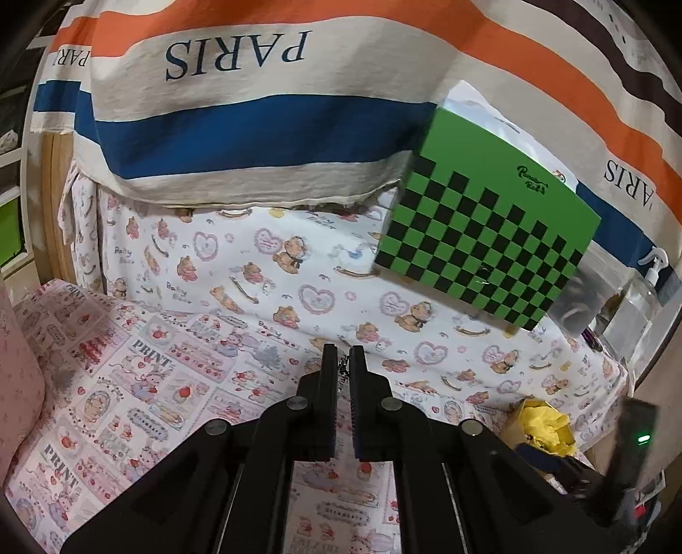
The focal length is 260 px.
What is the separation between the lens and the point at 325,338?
27.6cm

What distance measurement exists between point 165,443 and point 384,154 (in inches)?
12.65

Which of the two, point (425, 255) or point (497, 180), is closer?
point (497, 180)

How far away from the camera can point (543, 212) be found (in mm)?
151

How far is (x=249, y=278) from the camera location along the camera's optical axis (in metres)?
0.260

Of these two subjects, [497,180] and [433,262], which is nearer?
[497,180]

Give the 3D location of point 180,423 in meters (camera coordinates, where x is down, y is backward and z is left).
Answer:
(0.116, -0.166, 0.133)

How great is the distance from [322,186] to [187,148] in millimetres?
132

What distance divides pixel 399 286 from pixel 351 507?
0.197 metres

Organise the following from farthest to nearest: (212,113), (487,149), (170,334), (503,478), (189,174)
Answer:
(170,334) → (189,174) → (212,113) → (487,149) → (503,478)

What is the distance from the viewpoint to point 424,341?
252 millimetres

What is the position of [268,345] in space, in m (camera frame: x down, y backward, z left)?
(0.068, -0.279, 0.079)

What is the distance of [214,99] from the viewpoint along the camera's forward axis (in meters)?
0.159

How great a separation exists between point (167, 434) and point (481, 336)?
1.004ft

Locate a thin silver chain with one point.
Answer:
(342,370)

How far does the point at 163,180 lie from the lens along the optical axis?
19.2 centimetres

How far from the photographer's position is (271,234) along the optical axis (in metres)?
0.234

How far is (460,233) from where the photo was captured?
0.178 m
